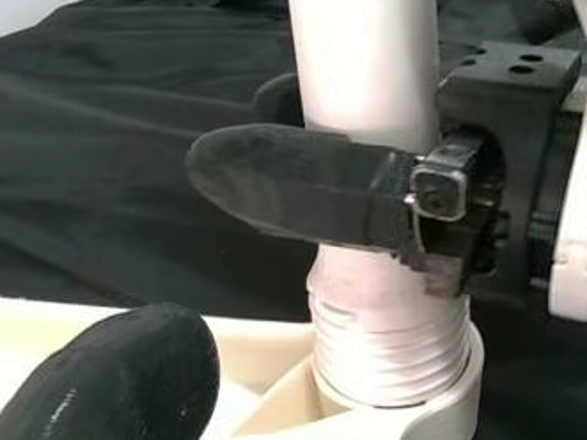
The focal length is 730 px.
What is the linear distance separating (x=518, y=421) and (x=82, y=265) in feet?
0.661

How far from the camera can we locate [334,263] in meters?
0.189

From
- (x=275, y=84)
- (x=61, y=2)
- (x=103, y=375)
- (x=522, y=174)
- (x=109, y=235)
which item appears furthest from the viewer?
(x=61, y=2)

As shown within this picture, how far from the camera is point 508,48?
167 mm

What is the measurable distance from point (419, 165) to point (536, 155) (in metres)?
0.025

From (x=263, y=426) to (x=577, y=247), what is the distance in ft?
0.371

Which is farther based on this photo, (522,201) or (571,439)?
(571,439)

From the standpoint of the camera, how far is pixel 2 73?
50.0 cm

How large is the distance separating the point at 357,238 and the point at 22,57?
42.0 centimetres

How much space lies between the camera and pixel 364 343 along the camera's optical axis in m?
0.196

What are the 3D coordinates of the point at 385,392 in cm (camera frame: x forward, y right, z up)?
(20.0, 2.6, -4.9)

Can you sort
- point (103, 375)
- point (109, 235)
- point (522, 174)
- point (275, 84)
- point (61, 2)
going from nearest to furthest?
point (103, 375)
point (522, 174)
point (275, 84)
point (109, 235)
point (61, 2)

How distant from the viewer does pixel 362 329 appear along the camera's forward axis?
0.194 metres

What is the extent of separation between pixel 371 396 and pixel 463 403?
2.7 cm

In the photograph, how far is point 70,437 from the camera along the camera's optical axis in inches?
2.60

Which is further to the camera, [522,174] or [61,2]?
[61,2]

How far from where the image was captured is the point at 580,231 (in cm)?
14.4

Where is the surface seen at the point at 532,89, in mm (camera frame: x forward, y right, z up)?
(150, 50, 27)

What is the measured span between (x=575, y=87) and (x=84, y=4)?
1.644 feet

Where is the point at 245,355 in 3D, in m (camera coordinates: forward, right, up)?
(0.247, -0.016, -0.046)

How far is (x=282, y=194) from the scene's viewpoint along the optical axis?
16.7 centimetres

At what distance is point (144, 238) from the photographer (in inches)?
13.23

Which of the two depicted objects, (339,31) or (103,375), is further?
(339,31)
